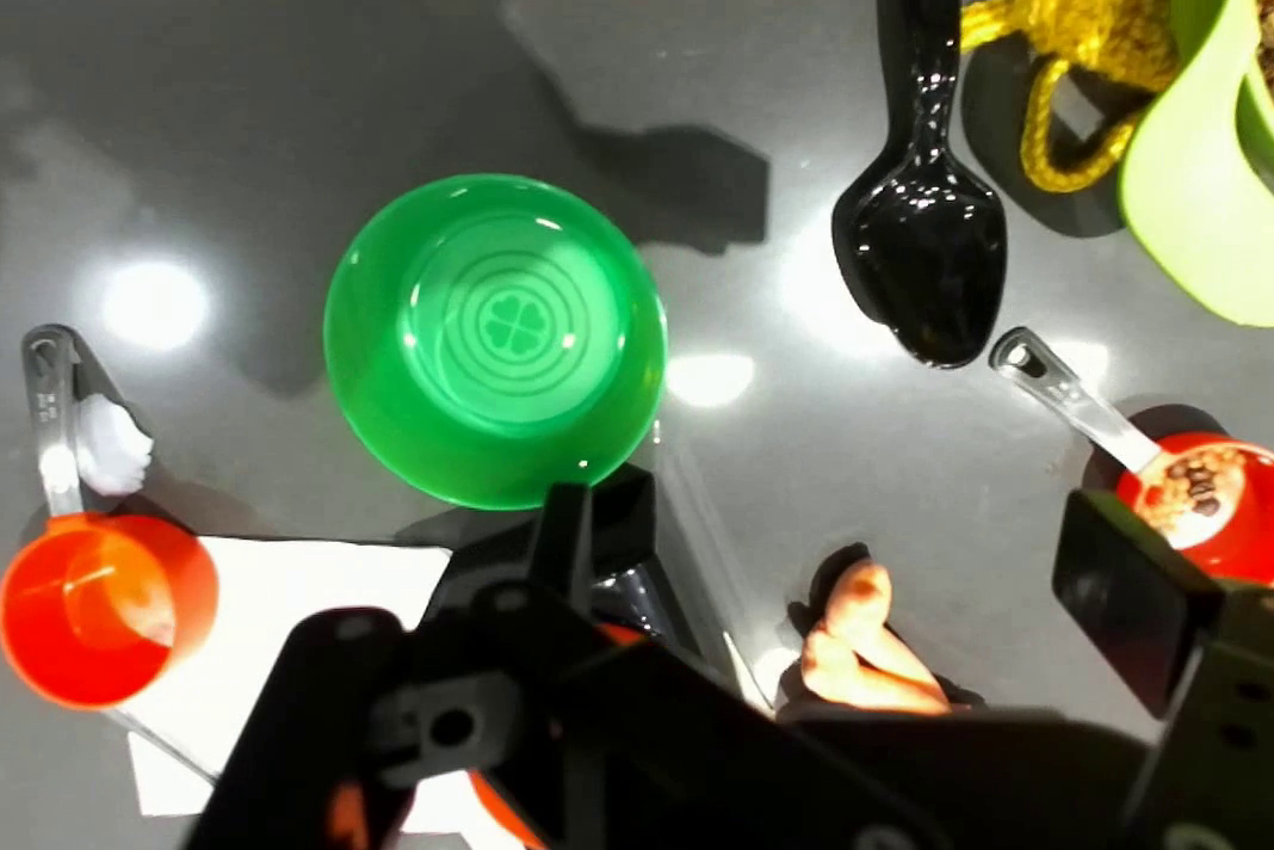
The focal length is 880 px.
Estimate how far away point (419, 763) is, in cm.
11.1
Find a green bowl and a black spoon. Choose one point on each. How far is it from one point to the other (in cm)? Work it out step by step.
Green bowl: pixel (495, 328), depth ≈ 34.1 cm
Black spoon: pixel (920, 225), depth ≈ 32.0 cm
Difference across the image ≈ 16.3 cm
Depth difference = 34.1 − 32.0 = 2.1 cm
Distance = √(difference across the image² + depth difference²) = √(16.3² + 2.1²) = 16.4 cm
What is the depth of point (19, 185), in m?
0.332
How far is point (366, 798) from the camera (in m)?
0.086
